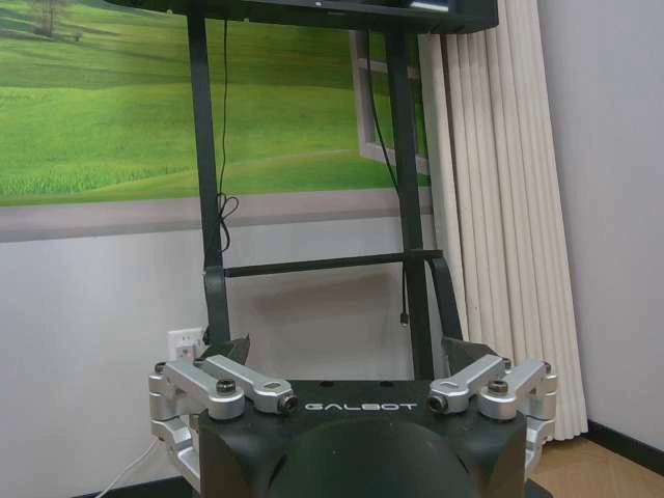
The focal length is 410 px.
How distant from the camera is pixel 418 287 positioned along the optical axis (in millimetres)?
1084

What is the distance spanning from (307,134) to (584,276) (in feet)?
2.89

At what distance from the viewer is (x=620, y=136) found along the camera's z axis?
1.01 m

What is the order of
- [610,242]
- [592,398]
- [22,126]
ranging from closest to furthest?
1. [22,126]
2. [610,242]
3. [592,398]

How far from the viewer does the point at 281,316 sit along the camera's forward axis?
3.632ft

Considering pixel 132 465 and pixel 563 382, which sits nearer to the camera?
pixel 132 465

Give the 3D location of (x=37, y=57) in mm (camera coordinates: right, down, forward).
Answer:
(-706, -475, 980)

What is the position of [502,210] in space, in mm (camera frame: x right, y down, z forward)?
(485, -117, 1121)

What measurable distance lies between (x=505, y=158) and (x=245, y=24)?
802 millimetres

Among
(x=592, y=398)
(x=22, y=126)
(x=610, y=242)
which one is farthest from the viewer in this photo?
(x=592, y=398)

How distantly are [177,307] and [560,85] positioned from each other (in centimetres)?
123.0

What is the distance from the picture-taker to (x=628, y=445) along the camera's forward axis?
1058mm

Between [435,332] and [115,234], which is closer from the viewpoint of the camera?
[115,234]

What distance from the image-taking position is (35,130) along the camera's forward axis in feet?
3.20

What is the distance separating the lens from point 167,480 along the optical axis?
3.352 feet

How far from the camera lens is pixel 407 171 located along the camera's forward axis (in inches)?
42.63

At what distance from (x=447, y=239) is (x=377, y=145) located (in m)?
0.34

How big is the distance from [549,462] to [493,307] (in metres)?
0.44

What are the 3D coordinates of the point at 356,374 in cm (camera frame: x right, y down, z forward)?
(8.2, 34.6, 115.2)

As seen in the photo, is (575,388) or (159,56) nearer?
(159,56)

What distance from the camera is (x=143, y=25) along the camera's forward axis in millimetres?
1039

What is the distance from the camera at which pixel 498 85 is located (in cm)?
112.6

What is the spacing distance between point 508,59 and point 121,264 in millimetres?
1183
